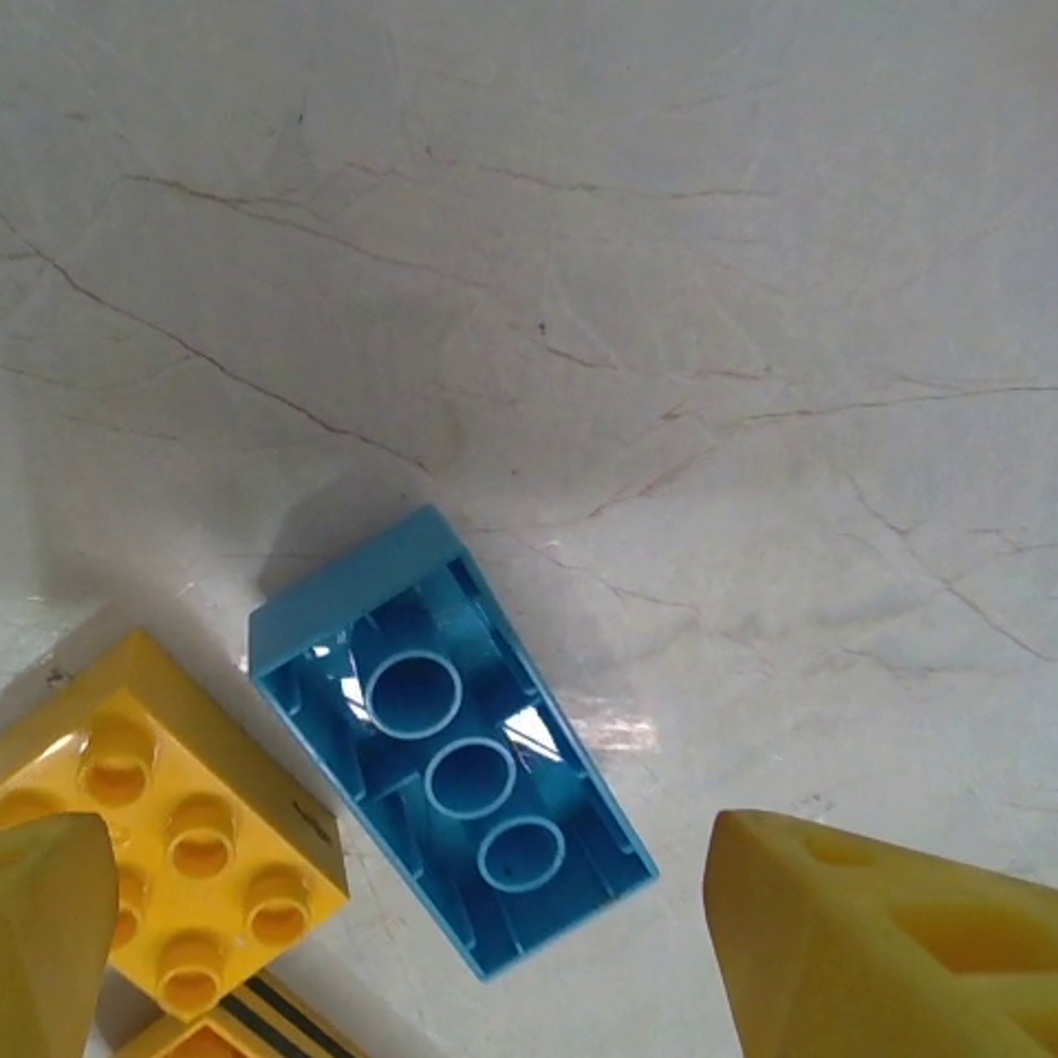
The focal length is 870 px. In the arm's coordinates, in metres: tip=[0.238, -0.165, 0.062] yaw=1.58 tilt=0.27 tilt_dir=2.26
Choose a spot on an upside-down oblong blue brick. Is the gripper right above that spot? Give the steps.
Upside-down oblong blue brick: at (459, 750)
Spot straight below the gripper: (365, 736)
Gap right in the picture ≈ 0.013 m
Gap up in the picture ≈ -0.003 m
Picture right, in the arm's axes = (cos(yaw), sin(yaw)) = (cos(1.58), sin(1.58)) = (-0.009, 1.000)
Picture up, in the arm's axes = (-sin(yaw), cos(yaw)) = (-1.000, -0.009)
Move = gap right * picture right + gap up * picture up = 0.013 * (-0.009, 1.000) + (-0.003) * (-1.000, -0.009) = (0.003, 0.013) m
Goal = tip + move = (0.238, -0.165) + (0.003, 0.013) = (0.241, -0.152) m
Length of the move = sqrt(0.003^2 + 0.013^2) = 0.013 m
Lined up (within 0.02 m)? 0.013 < 0.02, so yes
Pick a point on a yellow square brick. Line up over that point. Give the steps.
Yellow square brick: at (162, 827)
Spot straight below the gripper: (365, 736)
Gap right in the picture ≈ -0.028 m
Gap up in the picture ≈ -0.011 m
Picture right, in the arm's axes = (cos(yaw), sin(yaw)) = (cos(1.58), sin(1.58)) = (-0.009, 1.000)
Picture up, in the arm's axes = (-sin(yaw), cos(yaw)) = (-1.000, -0.009)
Move = gap right * picture right + gap up * picture up = -0.028 * (-0.009, 1.000) + (-0.011) * (-1.000, -0.009) = (0.011, -0.028) m
Goal = tip + move = (0.238, -0.165) + (0.011, -0.028) = (0.249, -0.193) m
Length of the move = sqrt(0.011^2 + (-0.028)^2) = 0.030 m
Lined up to begin with (within 0.02 m)? 0.030 >= 0.02, so no
